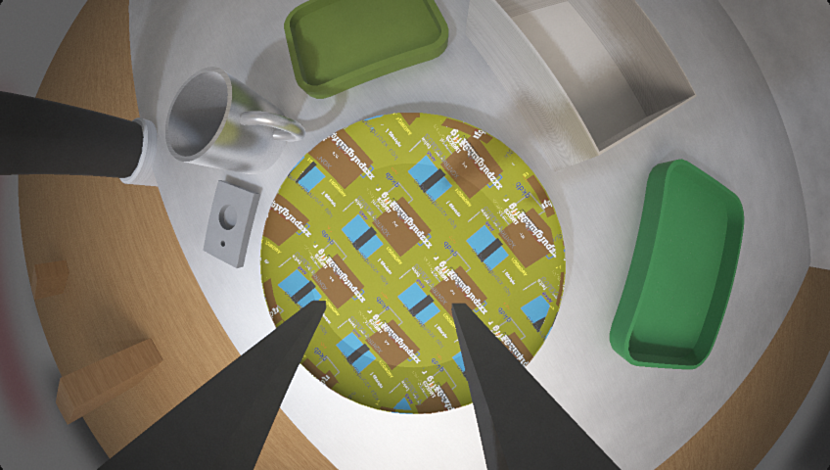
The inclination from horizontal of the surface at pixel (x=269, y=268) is 49 deg.
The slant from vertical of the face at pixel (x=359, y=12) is 90 deg.
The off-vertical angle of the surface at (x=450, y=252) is 90 deg.
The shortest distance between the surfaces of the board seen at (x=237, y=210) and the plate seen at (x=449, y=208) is 4 cm.
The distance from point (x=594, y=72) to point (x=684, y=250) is 21 cm.
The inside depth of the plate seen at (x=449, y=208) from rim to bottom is 3 cm.
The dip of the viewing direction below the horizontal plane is 85 deg.
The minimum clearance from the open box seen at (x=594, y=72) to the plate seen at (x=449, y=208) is 3 cm.
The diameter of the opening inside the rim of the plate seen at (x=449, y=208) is 25 cm.
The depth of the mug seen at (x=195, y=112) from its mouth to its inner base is 8 cm.
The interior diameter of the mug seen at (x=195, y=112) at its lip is 7 cm.
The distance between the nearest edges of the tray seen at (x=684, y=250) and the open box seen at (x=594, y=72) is 5 cm.
